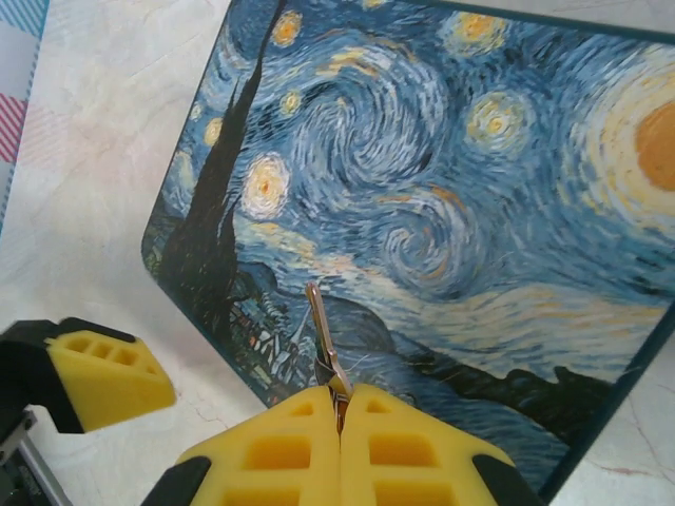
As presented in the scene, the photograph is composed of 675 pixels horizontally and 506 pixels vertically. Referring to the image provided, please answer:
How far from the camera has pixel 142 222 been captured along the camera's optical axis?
1.076ft

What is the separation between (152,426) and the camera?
0.29 m

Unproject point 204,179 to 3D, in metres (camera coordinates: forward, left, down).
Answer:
(0.160, 0.050, -0.029)

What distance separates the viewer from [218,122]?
0.16m

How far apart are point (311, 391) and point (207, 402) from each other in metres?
0.20

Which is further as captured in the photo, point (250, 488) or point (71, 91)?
point (71, 91)

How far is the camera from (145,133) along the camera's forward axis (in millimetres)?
340

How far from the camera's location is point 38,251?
0.45 meters

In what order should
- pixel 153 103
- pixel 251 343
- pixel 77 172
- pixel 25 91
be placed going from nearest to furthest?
1. pixel 251 343
2. pixel 153 103
3. pixel 77 172
4. pixel 25 91

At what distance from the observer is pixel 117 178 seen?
36.0cm

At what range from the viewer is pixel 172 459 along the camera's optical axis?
10.90 inches

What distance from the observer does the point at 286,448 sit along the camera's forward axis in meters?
0.07

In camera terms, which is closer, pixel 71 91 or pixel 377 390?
pixel 377 390

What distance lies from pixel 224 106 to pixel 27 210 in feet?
1.49

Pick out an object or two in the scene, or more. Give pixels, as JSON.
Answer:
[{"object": "thin grey key", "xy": [325, 332]}]

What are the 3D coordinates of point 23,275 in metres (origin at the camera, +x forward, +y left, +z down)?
(0.468, 0.352, 0.024)

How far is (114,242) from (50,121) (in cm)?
22.8

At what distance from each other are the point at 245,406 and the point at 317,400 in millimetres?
177
